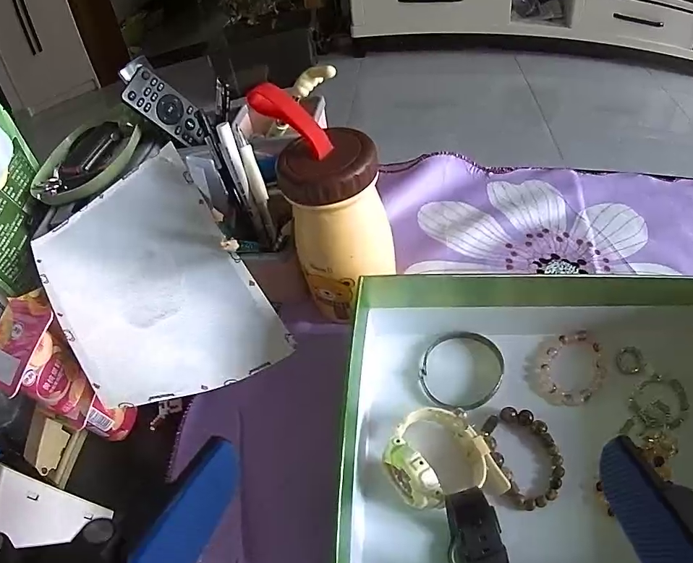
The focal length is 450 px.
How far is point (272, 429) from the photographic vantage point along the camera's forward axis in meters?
0.300

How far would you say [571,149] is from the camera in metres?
1.133

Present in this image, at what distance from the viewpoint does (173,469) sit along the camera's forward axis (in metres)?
0.289

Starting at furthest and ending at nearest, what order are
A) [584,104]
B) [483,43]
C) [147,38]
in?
[147,38] > [483,43] > [584,104]

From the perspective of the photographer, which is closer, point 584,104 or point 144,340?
point 144,340

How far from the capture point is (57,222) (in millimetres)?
338

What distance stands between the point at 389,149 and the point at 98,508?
114.8 centimetres

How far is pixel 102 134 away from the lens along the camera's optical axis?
14.69 inches

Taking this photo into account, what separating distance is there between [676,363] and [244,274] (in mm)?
336

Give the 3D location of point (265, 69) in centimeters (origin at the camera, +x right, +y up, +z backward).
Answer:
(-31.8, 77.6, -148.7)

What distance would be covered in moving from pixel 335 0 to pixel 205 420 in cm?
170.5

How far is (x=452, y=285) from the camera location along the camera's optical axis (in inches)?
10.82

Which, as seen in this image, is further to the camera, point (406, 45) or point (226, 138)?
point (406, 45)

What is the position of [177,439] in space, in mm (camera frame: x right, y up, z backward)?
(-129, -113, -299)

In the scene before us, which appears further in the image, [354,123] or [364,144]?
[354,123]

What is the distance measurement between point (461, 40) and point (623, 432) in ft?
5.540

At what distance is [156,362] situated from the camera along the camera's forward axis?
260 mm

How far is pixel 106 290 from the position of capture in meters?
0.295

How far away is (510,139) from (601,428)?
111.3 centimetres

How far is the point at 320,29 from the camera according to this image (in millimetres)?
1575

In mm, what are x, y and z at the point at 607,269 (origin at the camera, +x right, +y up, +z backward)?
(224, 13, -339)

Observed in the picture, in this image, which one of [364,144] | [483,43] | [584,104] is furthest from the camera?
[483,43]

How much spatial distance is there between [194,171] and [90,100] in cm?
226.8
